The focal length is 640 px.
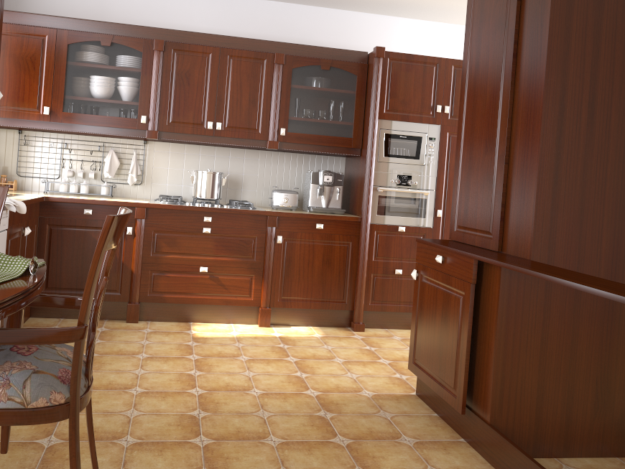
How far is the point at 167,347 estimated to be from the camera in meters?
3.79

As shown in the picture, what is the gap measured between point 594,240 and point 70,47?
344 centimetres

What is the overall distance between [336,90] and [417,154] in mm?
764

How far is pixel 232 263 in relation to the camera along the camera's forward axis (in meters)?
4.44

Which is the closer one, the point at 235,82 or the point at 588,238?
the point at 588,238

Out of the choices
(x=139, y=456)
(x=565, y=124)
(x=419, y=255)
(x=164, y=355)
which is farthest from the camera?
(x=164, y=355)

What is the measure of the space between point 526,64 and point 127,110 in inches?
108

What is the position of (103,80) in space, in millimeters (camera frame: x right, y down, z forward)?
(-1433, -1058, 4251)

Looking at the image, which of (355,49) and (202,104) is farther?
(355,49)

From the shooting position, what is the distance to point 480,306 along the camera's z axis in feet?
8.90

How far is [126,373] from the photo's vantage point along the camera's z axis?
10.7ft

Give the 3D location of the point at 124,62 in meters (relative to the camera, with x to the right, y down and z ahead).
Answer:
(-1.30, -1.18, 4.27)

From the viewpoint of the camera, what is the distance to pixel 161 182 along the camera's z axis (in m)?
4.85

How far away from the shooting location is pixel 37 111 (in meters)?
4.19

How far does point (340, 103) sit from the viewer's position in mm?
4618

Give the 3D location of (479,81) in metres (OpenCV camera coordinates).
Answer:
(0.80, -0.73, 3.02)

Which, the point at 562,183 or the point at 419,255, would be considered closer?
the point at 562,183

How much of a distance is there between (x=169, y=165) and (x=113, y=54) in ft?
3.15

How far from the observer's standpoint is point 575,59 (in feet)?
8.33

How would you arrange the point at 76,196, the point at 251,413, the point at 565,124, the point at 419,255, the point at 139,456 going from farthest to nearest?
the point at 76,196
the point at 419,255
the point at 251,413
the point at 565,124
the point at 139,456

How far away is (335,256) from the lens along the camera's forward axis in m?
4.60

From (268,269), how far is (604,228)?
239cm

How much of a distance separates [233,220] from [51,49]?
1.69 m
